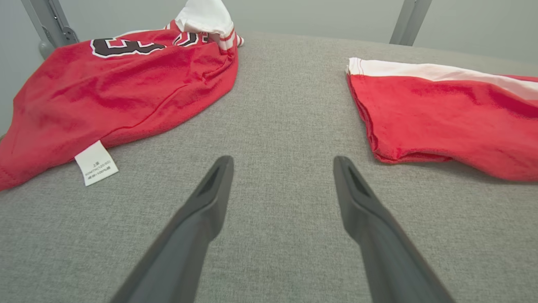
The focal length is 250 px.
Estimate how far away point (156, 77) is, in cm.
25.7
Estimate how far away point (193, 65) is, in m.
0.274
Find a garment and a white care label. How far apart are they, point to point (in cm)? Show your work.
Garment: pixel (515, 125), depth: about 24.9 cm
White care label: pixel (94, 159), depth: about 20.7 cm
Gap in the image plane: about 40.3 cm
Depth gap = 24.9 - 20.7 = 4.2 cm
Straight-line distance = sqrt(gap in the image plane^2 + depth gap^2) = sqrt(40.3^2 + 4.2^2) = 40.5 cm
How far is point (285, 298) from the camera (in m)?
0.159
